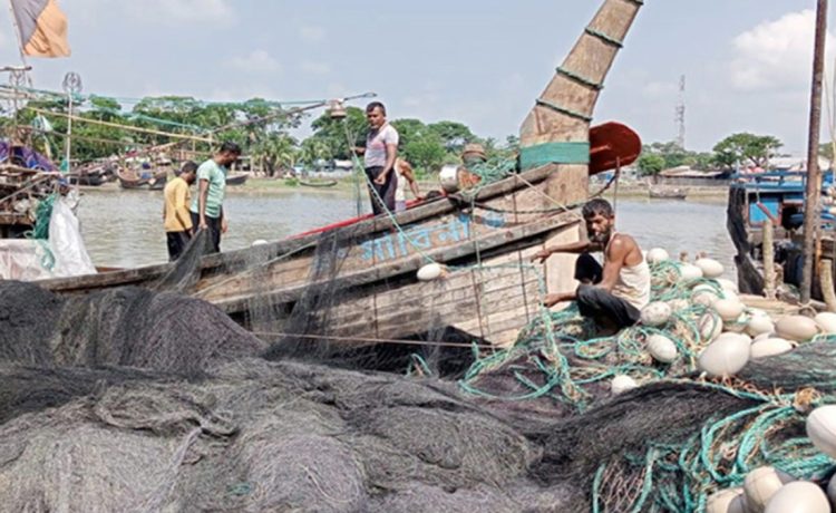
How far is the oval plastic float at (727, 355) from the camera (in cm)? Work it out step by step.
Edge pixels: (698, 357), (750, 357)
Actual size ≈ 23.3 cm
Size in pixels = 750 - 698 = 52 px
Focal length ≈ 810 px
Distance = focal length · actual size / size in pixels = 810 · 23.3 / 52 = 362.9 cm
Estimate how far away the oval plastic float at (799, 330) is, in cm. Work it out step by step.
Edge pixels: (774, 327), (818, 329)
Actual size ≈ 24.4 cm
Size in pixels = √((818 - 774)² + (329 - 327)²) = 44 px
Distance = focal length · actual size / size in pixels = 810 · 24.4 / 44 = 449.2 cm
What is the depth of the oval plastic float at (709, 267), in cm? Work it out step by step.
Edge pixels: (695, 265), (723, 265)
Actual size ≈ 23.6 cm
Size in pixels = 723 - 695 = 28 px
Distance = focal length · actual size / size in pixels = 810 · 23.6 / 28 = 682.7 cm
